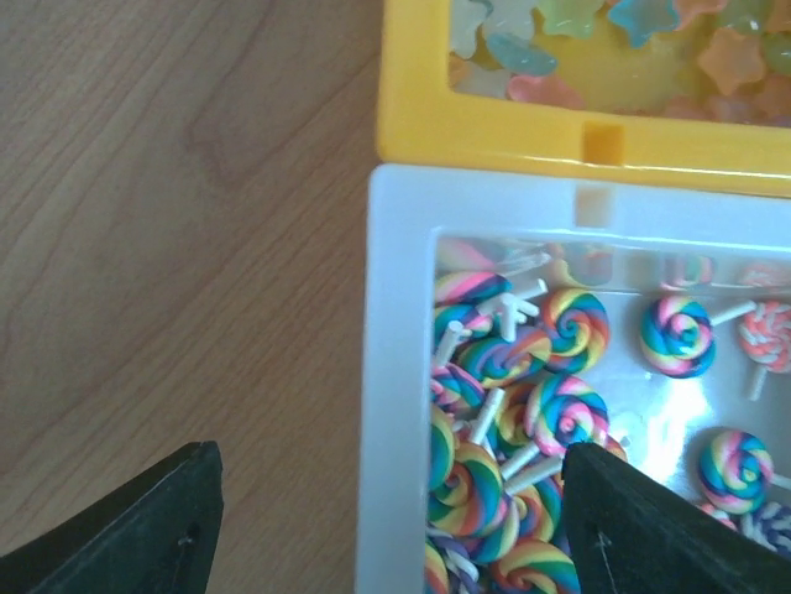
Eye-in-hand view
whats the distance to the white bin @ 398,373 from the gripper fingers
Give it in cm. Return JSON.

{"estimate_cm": 3.3}

